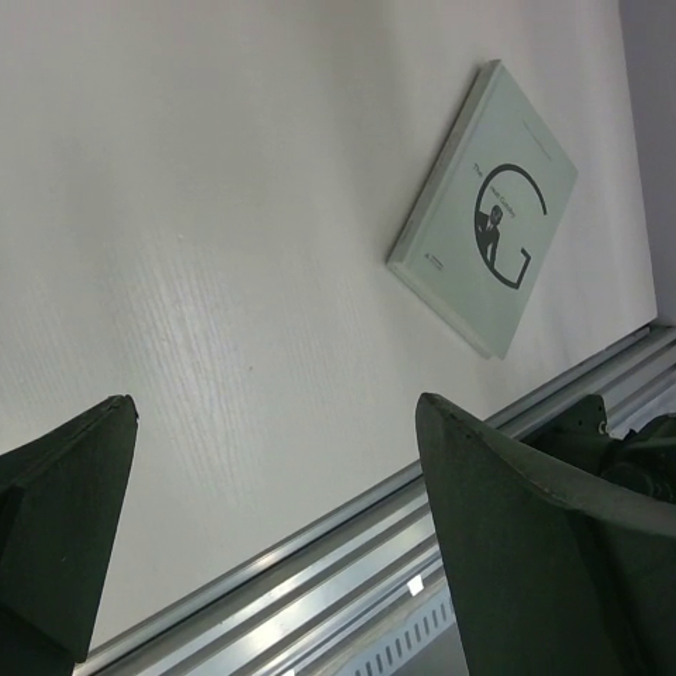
[request] how far left-right is the book relative to the hand
Use millimetres. Digits only. Use signs: + is right.
[reply] 166
[request] How far ahead of the fingertips is the book, measured along the gripper's pointing direction in millimetres? Digits only.
[reply] 280
